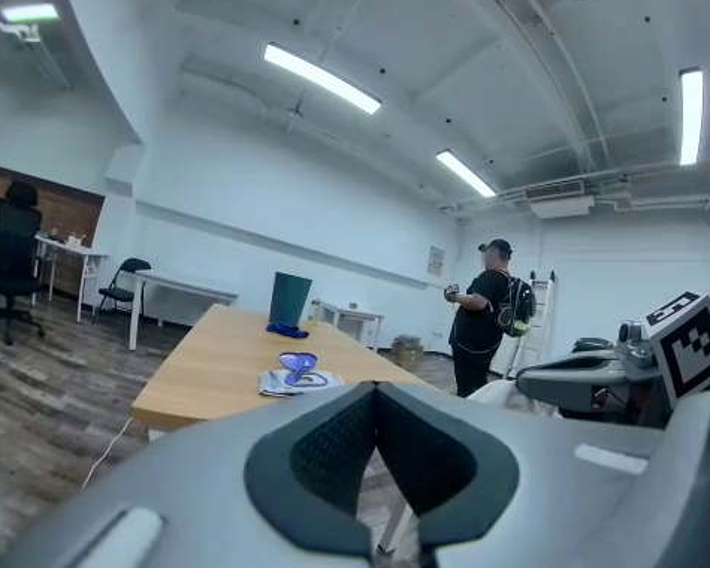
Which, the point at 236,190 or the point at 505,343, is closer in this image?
the point at 236,190

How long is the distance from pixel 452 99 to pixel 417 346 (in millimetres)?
3857

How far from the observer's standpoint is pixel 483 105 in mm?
1955

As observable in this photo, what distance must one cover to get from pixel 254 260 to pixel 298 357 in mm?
2701

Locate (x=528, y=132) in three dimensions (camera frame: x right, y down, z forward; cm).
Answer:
(221.8, -196.2, 206.1)

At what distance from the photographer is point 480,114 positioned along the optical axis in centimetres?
209.7

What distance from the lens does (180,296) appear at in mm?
2526

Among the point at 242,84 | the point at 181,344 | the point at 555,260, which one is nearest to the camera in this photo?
the point at 181,344

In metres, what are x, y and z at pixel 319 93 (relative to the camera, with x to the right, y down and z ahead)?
(-0.490, -2.365, 2.270)

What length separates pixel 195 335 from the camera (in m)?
0.697

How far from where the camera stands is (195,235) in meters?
2.585

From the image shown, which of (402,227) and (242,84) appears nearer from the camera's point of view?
(242,84)

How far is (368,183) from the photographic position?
3523 millimetres

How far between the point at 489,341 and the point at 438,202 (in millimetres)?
3497

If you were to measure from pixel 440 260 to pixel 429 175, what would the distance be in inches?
67.67

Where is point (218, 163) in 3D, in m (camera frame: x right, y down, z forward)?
(-1.793, -1.535, 2.487)

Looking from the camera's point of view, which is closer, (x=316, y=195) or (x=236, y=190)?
(x=236, y=190)

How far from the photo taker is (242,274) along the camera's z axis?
9.586ft

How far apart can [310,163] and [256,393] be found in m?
3.310

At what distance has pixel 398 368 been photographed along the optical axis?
87.4 centimetres

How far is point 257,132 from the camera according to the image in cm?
264.4

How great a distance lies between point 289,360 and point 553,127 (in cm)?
360.0

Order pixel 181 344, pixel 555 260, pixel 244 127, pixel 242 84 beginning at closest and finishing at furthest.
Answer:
1. pixel 181 344
2. pixel 242 84
3. pixel 244 127
4. pixel 555 260
